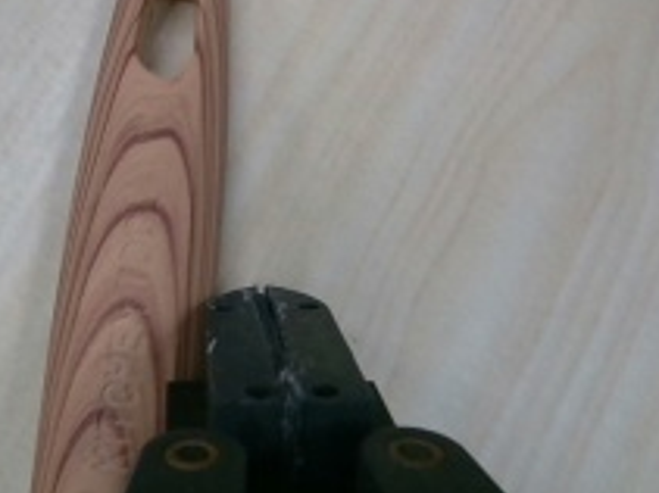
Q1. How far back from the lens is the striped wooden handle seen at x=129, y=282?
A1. About 91 millimeters.

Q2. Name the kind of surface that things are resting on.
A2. A pale, wood-grain surface

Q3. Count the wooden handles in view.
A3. There is one wooden handle.

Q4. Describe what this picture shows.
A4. A dark robot gripper with its jaws closed is beside a reddish-brown wooden handle with a grain pattern and a hole near its end, on a pale surface.

